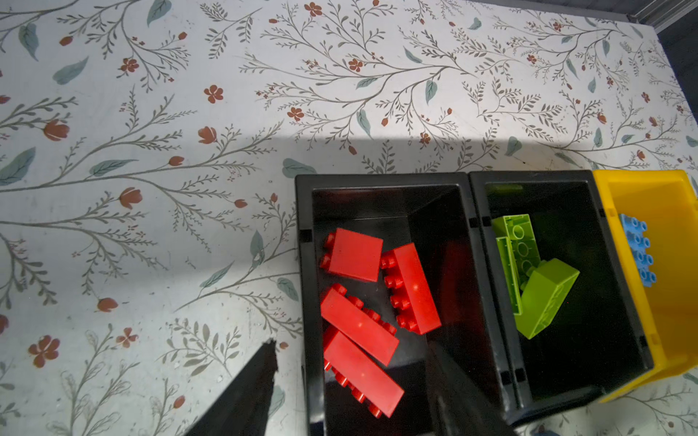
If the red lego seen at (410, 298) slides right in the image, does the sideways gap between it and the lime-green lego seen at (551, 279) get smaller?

yes

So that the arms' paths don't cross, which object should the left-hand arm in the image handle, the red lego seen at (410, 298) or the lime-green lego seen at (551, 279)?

the red lego

